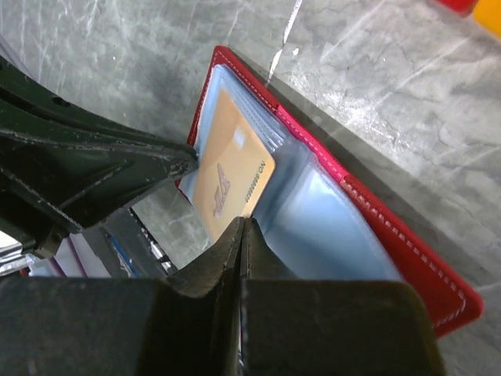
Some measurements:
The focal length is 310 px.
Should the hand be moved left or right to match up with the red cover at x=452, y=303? Right.
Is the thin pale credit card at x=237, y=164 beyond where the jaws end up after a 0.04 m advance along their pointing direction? No.
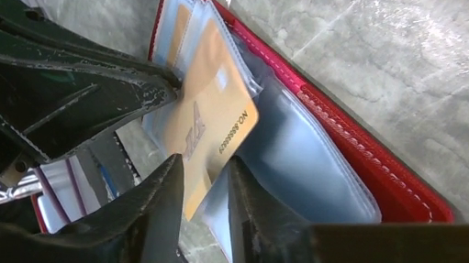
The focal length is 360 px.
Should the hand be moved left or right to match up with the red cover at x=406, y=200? Right.
